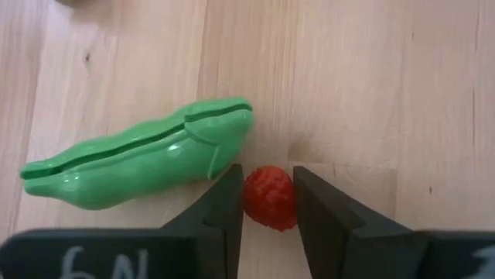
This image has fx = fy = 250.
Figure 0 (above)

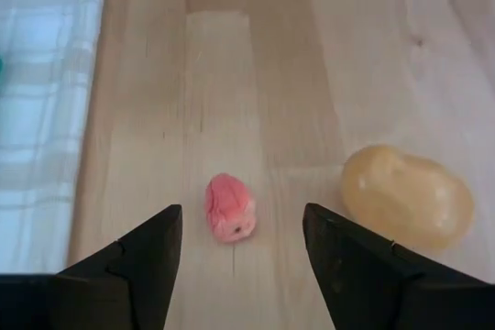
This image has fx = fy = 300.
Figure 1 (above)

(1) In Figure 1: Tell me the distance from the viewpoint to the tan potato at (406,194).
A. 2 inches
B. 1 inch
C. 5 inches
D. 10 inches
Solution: C. 5 inches
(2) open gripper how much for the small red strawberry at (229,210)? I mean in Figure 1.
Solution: 1 inch.
